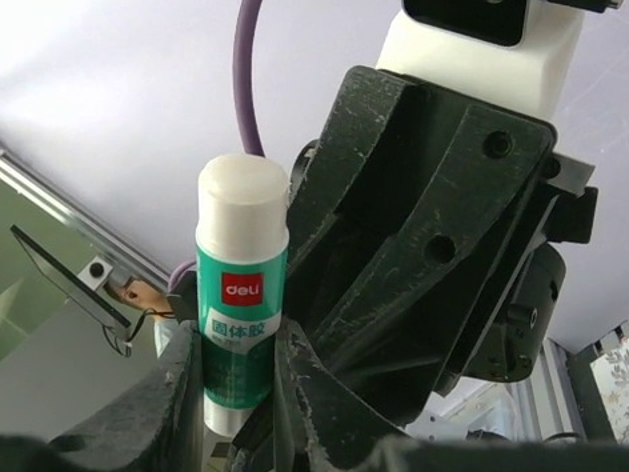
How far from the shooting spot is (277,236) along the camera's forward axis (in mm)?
115

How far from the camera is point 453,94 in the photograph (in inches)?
7.19

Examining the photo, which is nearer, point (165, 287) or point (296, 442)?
point (296, 442)

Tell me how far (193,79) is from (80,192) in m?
0.272

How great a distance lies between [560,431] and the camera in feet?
2.236

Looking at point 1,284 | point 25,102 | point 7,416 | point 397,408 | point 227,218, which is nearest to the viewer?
point 227,218

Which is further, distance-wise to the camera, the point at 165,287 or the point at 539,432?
the point at 165,287

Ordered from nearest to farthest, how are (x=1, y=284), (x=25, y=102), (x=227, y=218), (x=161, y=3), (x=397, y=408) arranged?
(x=227, y=218) → (x=397, y=408) → (x=161, y=3) → (x=25, y=102) → (x=1, y=284)

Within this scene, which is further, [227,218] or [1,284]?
[1,284]

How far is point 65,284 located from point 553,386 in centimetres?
69.1

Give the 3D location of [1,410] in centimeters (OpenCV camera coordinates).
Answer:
(-125.2, 69.6, 213.9)

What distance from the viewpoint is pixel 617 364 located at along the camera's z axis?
2.225 feet

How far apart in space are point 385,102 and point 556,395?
656mm

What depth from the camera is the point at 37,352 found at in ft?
7.787

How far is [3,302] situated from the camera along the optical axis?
10.406ft

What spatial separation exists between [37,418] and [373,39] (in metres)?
2.117

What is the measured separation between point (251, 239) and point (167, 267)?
0.816 metres

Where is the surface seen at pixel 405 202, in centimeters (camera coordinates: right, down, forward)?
(2.8, -1.1, 18.7)

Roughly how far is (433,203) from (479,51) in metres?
0.057

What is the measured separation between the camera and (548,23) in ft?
0.602

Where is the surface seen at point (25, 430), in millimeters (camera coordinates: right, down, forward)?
(-1138, 764, 2114)

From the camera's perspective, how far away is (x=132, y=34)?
735mm

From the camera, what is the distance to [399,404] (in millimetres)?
184
